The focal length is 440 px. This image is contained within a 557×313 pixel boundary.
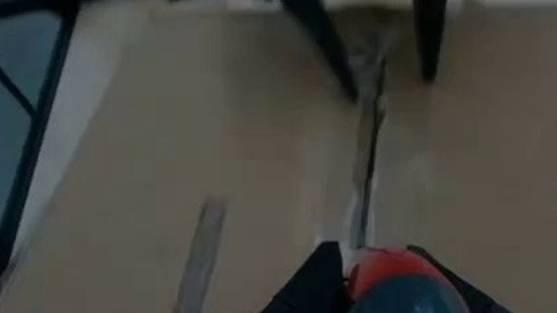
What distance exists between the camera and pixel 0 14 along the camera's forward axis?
0.669 m

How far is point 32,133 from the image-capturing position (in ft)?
1.707

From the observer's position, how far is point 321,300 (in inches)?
2.88

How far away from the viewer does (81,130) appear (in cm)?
50.4

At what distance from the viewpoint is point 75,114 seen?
0.520m

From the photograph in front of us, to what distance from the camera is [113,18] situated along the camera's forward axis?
0.605 m

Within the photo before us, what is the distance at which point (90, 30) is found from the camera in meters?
0.602
